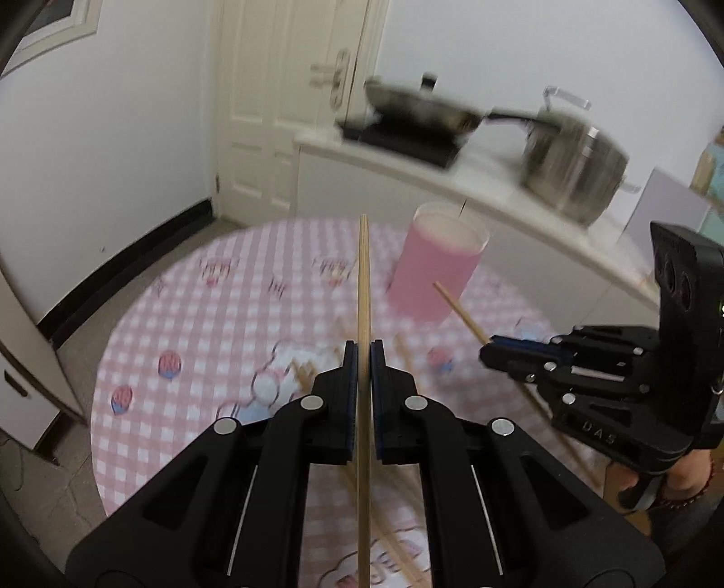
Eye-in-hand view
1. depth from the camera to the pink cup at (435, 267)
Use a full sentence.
The range from the camera to the pink cup at (435, 267) is 25.5 cm.
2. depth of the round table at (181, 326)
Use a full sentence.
The range from the camera to the round table at (181, 326) is 24.4 cm.
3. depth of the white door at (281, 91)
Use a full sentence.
The range from the camera to the white door at (281, 91) is 97.4 cm.
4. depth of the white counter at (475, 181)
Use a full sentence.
The range from the camera to the white counter at (475, 181) is 53.5 cm.
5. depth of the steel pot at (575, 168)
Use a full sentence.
The range from the camera to the steel pot at (575, 168) is 45.2 cm.
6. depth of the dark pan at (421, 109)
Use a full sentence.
The range from the camera to the dark pan at (421, 109) is 51.9 cm.
